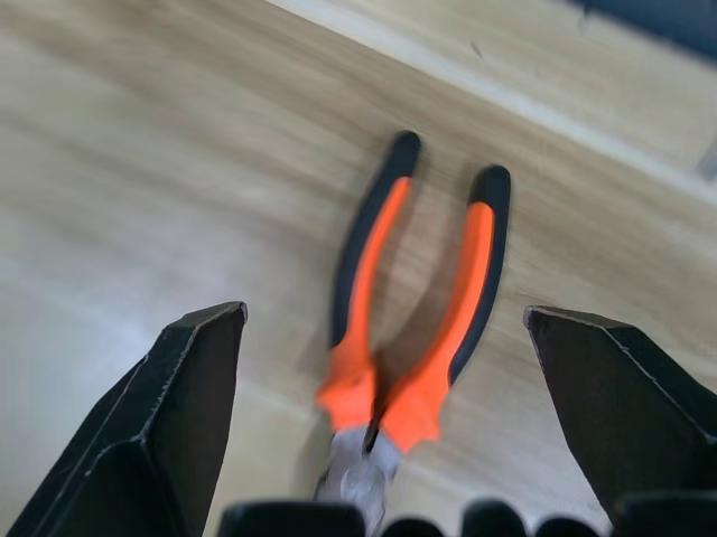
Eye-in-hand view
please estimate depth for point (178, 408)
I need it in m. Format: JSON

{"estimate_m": 0.066}

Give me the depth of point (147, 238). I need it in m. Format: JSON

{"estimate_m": 0.164}

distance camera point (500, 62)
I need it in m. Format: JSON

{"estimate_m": 0.185}

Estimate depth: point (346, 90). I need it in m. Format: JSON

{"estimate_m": 0.179}

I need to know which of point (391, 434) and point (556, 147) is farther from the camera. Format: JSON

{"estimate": "point (556, 147)"}

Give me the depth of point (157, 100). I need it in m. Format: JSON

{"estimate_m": 0.173}

